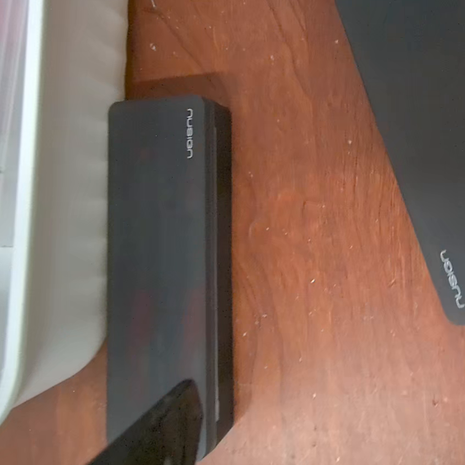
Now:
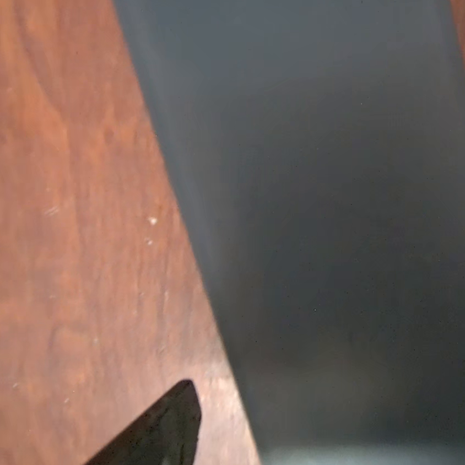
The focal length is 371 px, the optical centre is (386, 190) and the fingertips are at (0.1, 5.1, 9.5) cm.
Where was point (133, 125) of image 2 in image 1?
[340, 98]
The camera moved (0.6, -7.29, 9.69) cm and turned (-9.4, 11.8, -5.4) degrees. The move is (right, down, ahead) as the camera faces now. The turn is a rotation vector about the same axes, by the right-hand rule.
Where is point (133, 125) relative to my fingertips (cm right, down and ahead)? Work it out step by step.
Match in image 1: (340, 98)
Lens distortion: small
With the camera's turn undone = (340, 98) rotated by (9.4, -11.8, 5.4) degrees = (267, 15)
Disparity in x = 267 - 133 = 134 px
Pixels from centre = 267 - 386 = -119 px
Depth = (focal length * move right - pixels from centre * move ahead) / disparity = (371 * 0.6 - (-119) * 9.69) / 134 = (222.6 - (-1153.11)) / 134 = 1375.71 / 134 = 10.3 cm
Right of the camera = (x - centre x) * depth / focal length = (133 - 386) * 10.3 / 371 = -7.0 cm
Down from the camera = (y - centre y) * depth / focal length = (125 - 190) * 10.3 / 371 = -1.8 cm
Offset = (right, down, depth) - fingertips = (-7.0, -1.8, 10.3) - (0.1, 5.1, 9.5) = (-7.1, -6.9, 0.8) cm
Between the fingers? no
